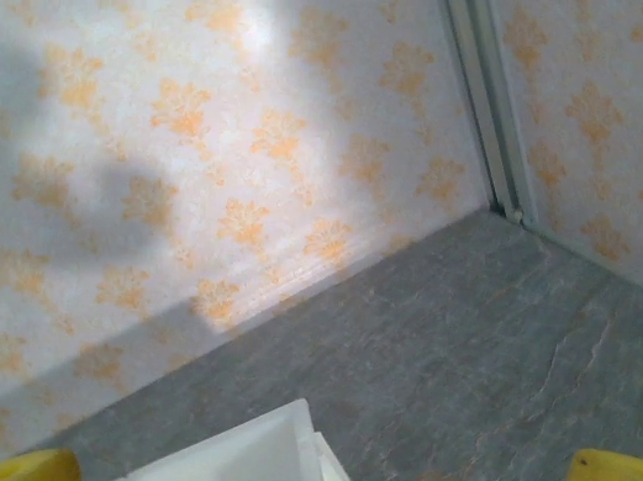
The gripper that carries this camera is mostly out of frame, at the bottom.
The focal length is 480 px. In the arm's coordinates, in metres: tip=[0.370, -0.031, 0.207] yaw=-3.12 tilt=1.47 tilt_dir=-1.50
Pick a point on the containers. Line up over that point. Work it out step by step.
Containers: pixel (219, 475)
Spot straight below the gripper: below the picture
Offset right in the picture ≈ -0.127 m
Offset up in the picture ≈ 0.127 m
Picture right, in the arm's axes = (cos(yaw), sin(yaw)) = (cos(-3.12), sin(-3.12)) = (-1.000, -0.022)
Picture up, in the arm's axes = (-sin(yaw), cos(yaw)) = (0.022, -1.000)
Move = offset right × picture right + offset up × picture up = -0.127 × (-1.000, -0.022) + 0.127 × (0.022, -1.000) = (0.130, -0.124) m
Target = tip + move = (0.370, -0.031) + (0.130, -0.124) = (0.500, -0.155) m
Length of the move = √(0.130² + (-0.124)²) = 0.180 m
Lined up already (within 0.02 m)? 0.180 ≥ 0.02, so no
